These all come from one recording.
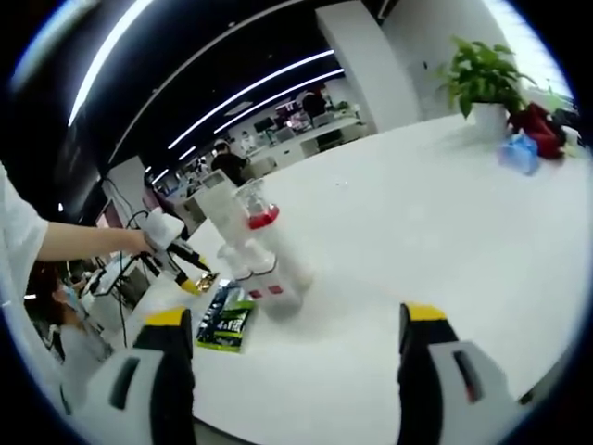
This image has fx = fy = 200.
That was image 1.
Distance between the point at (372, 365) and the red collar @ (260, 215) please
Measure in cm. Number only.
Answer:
21.1
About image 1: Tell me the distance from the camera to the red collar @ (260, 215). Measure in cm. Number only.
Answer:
23.4
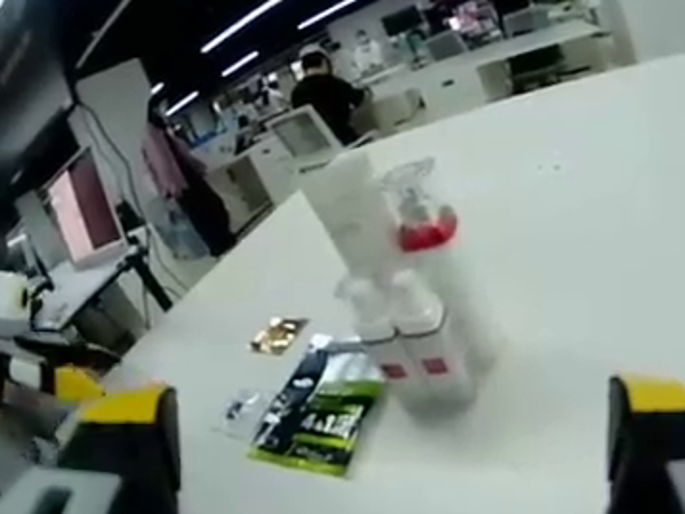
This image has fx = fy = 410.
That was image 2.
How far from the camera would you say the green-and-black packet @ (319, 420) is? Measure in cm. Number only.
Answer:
32.4
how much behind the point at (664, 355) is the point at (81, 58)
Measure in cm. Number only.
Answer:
321.8
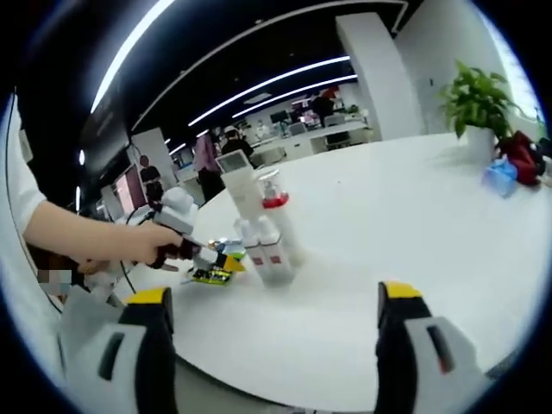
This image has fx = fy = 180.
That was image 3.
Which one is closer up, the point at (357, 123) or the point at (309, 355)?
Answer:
point at (309, 355)
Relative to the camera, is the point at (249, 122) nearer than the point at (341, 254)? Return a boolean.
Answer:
False
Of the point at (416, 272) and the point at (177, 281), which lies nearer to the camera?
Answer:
point at (416, 272)
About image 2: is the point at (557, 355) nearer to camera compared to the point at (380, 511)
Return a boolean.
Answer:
False
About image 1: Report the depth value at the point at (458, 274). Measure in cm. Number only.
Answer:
16.5
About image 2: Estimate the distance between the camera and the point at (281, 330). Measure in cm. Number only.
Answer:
49.8
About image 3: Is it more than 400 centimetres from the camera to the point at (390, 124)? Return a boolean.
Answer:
False
